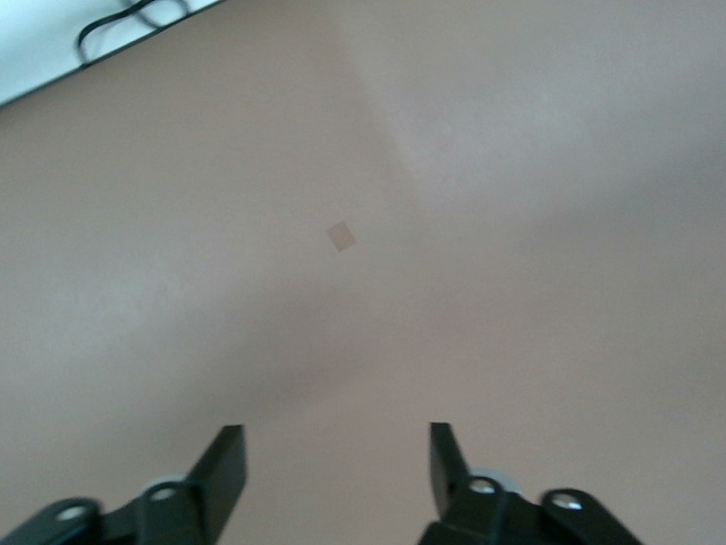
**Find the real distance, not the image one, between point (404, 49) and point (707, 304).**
18 inches

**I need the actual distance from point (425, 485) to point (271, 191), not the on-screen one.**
16 inches

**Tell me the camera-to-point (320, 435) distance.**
22 inches

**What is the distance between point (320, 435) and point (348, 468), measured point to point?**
2 inches

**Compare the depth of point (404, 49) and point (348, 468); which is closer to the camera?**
point (404, 49)

